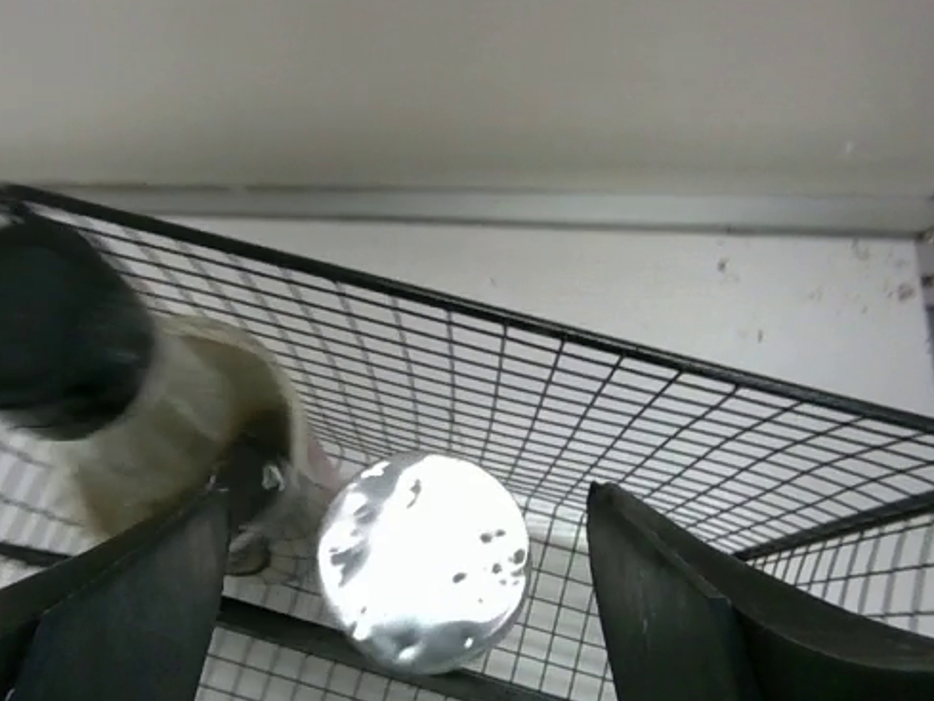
The silver-lidded jar near [423, 552]: how wide? Round it.
0.06 m.
Quick one: depth of the silver-lidded jar near [423, 552]? Round it.
0.20 m.
Estimate how far from the lens the basket is. Round it.
0.21 m.
What's the length of the vector from the silver-lidded jar near [423, 552] to the basket near [891, 512]? Round it.
0.13 m.
